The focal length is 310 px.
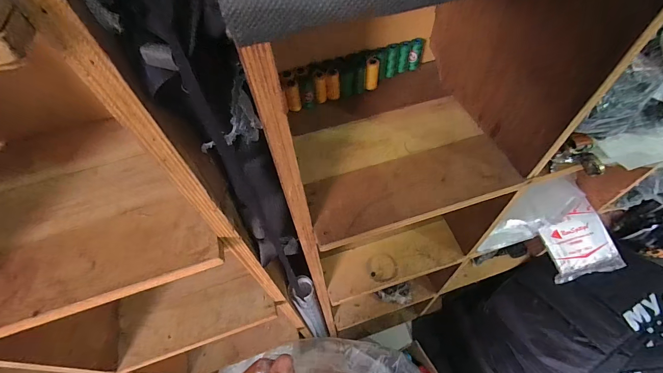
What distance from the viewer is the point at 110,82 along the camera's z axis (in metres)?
0.201

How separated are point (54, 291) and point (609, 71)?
0.643m

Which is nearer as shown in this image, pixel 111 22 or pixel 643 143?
pixel 111 22

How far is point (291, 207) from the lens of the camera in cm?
37.1

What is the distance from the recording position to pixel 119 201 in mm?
419

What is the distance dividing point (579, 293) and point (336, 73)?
85.7cm

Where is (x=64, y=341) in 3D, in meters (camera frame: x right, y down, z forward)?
(-0.432, 0.250, 0.497)

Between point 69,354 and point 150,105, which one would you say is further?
point 69,354

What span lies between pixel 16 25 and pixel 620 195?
0.935 meters

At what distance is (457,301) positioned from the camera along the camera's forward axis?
3.614 ft

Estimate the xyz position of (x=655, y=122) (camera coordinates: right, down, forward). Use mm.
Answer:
(471, -94, 447)

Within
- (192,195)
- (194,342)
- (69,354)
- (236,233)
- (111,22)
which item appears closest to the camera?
(111,22)

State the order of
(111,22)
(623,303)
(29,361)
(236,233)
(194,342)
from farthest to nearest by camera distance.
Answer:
(623,303) > (194,342) > (29,361) > (236,233) > (111,22)

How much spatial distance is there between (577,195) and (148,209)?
2.769 ft

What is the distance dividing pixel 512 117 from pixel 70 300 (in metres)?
0.611

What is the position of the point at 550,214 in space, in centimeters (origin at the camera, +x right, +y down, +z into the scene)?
(49.0, 6.3, 68.9)

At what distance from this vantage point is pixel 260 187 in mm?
378

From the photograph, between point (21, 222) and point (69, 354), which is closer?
point (21, 222)

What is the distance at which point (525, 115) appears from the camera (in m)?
0.421

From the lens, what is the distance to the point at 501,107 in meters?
0.458

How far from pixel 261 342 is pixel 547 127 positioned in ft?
2.939

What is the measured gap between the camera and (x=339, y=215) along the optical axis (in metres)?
0.435

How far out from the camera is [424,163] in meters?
0.478
